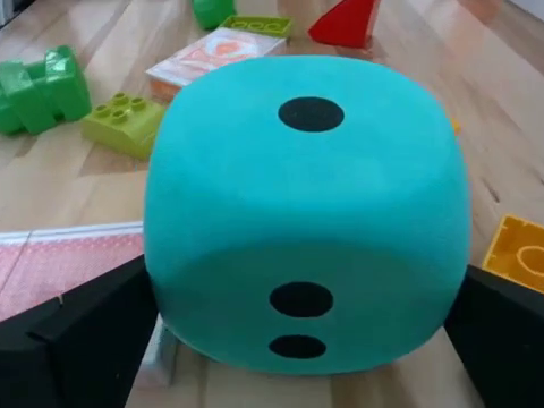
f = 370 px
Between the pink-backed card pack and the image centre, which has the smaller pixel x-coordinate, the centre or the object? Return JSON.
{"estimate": "the object"}

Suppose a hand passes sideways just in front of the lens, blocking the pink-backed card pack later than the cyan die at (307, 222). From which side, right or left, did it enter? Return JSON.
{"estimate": "right"}

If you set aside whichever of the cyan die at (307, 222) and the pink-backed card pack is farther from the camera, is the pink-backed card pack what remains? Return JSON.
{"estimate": "no"}

